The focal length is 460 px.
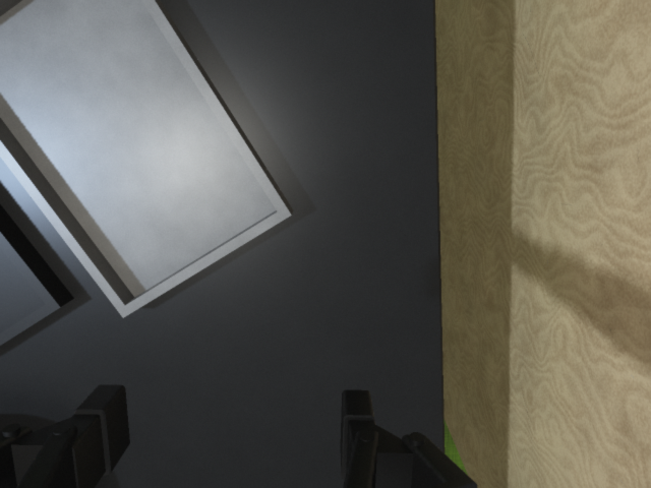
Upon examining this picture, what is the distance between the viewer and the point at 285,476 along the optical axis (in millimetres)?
377

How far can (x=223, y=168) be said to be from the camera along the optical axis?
317 mm

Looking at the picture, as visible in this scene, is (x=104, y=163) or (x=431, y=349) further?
(x=431, y=349)

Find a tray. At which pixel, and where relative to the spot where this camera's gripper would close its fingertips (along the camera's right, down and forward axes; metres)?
(127, 143), offset (-0.101, -0.132, 0.143)

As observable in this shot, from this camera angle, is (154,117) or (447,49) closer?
(154,117)

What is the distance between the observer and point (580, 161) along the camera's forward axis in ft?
1.011

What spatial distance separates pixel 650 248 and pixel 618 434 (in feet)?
0.408

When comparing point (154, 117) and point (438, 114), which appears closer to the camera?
point (154, 117)

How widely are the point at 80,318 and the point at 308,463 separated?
21.1 centimetres

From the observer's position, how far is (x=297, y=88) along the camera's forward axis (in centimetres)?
30.8

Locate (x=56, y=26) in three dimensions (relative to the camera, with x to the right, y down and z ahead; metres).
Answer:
(-0.173, -0.140, 0.296)

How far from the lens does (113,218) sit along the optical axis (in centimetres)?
32.5

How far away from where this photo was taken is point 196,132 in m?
0.311

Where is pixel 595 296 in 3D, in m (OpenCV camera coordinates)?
(0.177, 0.034, 0.302)

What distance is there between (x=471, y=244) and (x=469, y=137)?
0.421ft

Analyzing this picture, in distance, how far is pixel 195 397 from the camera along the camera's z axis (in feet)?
1.181

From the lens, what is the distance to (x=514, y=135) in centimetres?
41.3

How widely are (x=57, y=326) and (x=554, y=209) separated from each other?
1.265 feet
